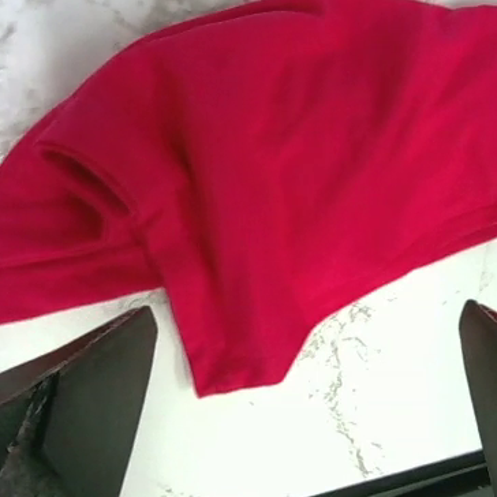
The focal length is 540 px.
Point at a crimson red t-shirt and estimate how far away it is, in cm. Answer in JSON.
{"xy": [283, 152], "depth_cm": 22.6}
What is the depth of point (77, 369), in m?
0.100
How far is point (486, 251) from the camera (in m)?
0.328
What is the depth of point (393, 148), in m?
0.264
